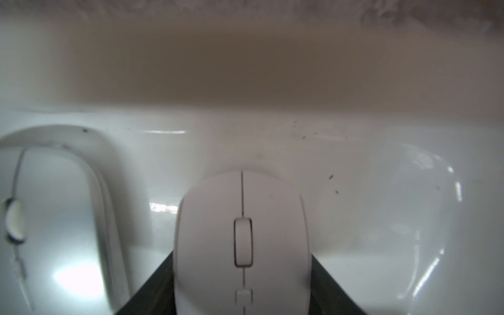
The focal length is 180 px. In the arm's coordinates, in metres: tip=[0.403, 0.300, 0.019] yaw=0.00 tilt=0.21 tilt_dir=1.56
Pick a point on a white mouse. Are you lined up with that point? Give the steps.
White mouse: at (243, 239)
Where the gripper would land: (242, 255)
Gap right in the image ≈ -0.001 m
Gap up in the image ≈ 0.025 m
Image right, in the arm's axes = (cos(yaw), sin(yaw)) = (cos(0.00), sin(0.00)) = (1.000, 0.000)
Image up, in the arm's axes = (-sin(yaw), cos(yaw)) = (0.000, 1.000)
Move = gap right · image right + gap up · image up = -0.001 · (1.000, 0.000) + 0.025 · (0.000, 1.000) = (-0.001, 0.025) m
Goal = tip + move = (0.403, 0.300) + (-0.001, 0.025) = (0.402, 0.325) m
Length of the move = √((-0.001)² + 0.025²) = 0.025 m
Lined up (within 0.02 m)? 0.025 ≥ 0.02, so no
